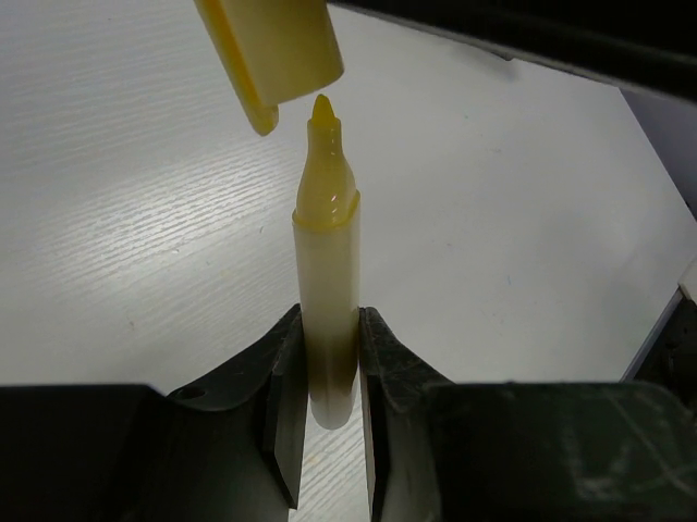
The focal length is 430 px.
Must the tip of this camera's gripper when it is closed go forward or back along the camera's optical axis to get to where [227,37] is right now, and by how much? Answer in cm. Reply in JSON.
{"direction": "back", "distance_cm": 7.6}

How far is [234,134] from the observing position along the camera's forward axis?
0.869ft

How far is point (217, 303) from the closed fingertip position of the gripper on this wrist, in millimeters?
107

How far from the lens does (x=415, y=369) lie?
0.087 meters

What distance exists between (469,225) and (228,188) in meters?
0.192

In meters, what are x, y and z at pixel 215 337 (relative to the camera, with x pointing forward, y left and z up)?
(0.228, 0.073, -0.038)

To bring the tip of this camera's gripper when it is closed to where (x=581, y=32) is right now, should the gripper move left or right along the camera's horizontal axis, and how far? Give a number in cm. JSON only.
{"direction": "right", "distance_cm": 3.1}

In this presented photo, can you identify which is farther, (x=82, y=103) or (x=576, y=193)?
(x=576, y=193)

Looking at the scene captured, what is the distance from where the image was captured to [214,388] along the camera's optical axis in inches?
3.04

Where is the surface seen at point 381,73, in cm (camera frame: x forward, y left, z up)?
(34.1, -2.4, 15.6)

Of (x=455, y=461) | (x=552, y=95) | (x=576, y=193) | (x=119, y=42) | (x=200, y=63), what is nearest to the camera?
(x=455, y=461)

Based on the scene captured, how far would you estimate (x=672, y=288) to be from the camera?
0.473 metres

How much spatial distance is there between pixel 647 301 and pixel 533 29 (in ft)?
1.617

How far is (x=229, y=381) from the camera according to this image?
3.21 inches

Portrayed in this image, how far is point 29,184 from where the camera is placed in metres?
0.205

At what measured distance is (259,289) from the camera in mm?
247

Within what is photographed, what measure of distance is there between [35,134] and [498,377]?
324 millimetres

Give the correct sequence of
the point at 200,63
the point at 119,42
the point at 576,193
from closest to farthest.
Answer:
the point at 119,42
the point at 200,63
the point at 576,193

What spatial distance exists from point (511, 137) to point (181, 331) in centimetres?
33.9

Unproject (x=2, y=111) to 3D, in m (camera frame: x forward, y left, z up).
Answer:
(0.208, 0.172, 0.077)

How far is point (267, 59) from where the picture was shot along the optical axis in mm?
73

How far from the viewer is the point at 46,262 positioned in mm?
200

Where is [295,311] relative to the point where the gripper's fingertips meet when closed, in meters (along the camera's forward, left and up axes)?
(-0.018, 0.011, 0.002)

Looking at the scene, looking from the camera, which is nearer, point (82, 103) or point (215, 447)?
point (215, 447)

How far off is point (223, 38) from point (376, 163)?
24.6 cm

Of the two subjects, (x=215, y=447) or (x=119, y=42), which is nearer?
(x=215, y=447)

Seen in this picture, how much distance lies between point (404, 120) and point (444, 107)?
0.052 meters
